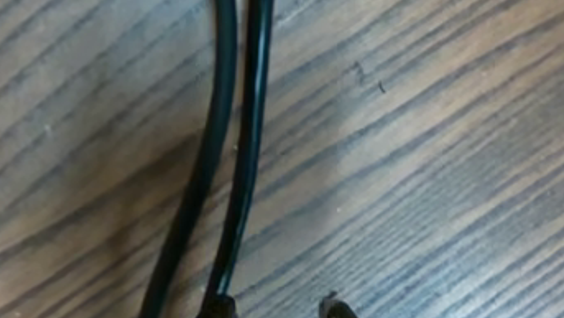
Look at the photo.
The distance between the lens and the surface at <239, 126> is 0.136 meters.
The distance between the lens and the surface at <38, 224> is 0.135 meters.
The distance between the lens and the surface at <32, 213> is 0.134 meters.
The distance between the lens and the surface at <101, 142> is 0.133 meters.
The distance between the lens and the surface at <293, 88> is 0.136 meters.
The distance between the lens and the surface at <193, 33> is 0.132 meters.
The surface at <464, 208> has a depth from the camera of 0.145 meters.
